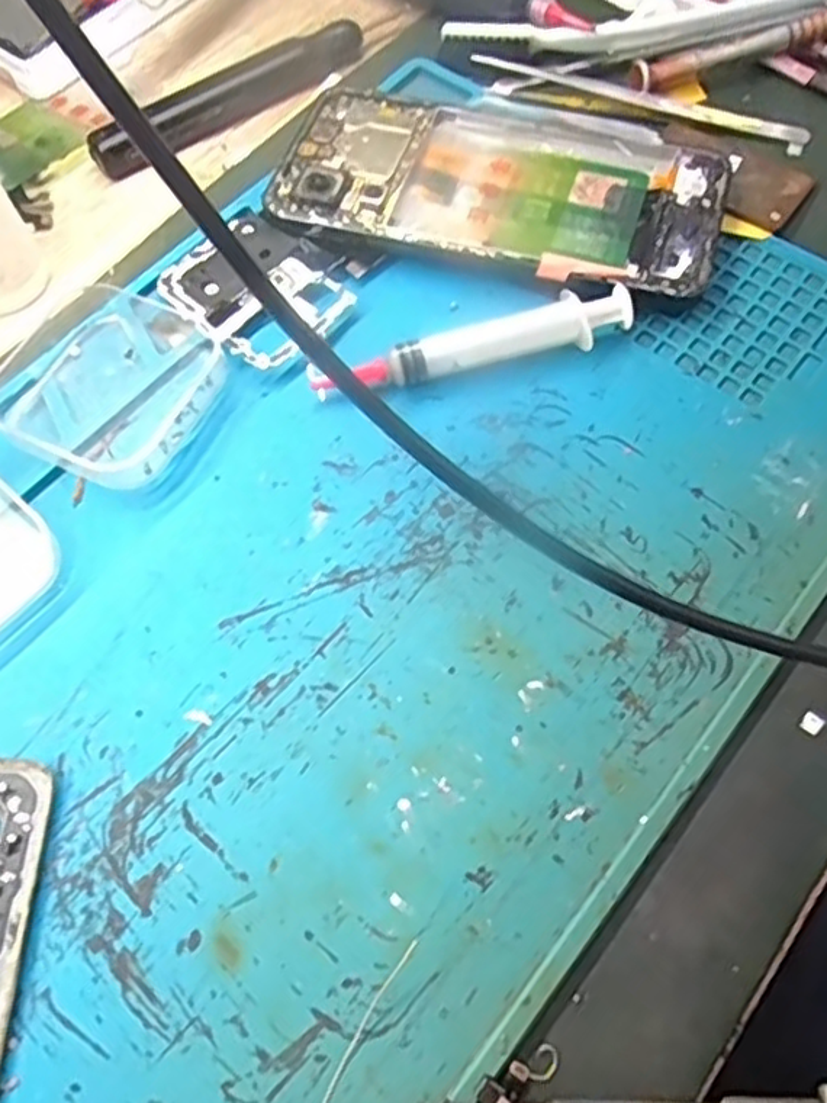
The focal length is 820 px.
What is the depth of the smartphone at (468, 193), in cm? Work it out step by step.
Edge pixels: (289, 148), (721, 225)
Physical size parallel to the image plane ≈ 16.0 cm
Size in pixels = √((721 − 289)² + (225 − 148)²) = 439 px
Depth = focal length × physical size ÷ size in pixels = 820 × 16.0 ÷ 439 = 29.9 cm
